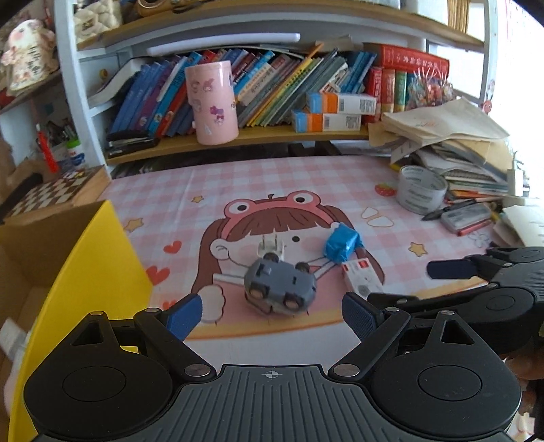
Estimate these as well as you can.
the smooth desk mat located at column 306, row 177 distance from lens: 16.7 inches
closest to lens, the grey plastic toy car located at column 279, row 286 or pixel column 193, row 204: the grey plastic toy car located at column 279, row 286
closest to lens, pixel column 283, row 64 or pixel column 310, row 299: pixel column 310, row 299
the pink cylindrical tin located at column 213, row 102 distance to camera: 16.0 inches
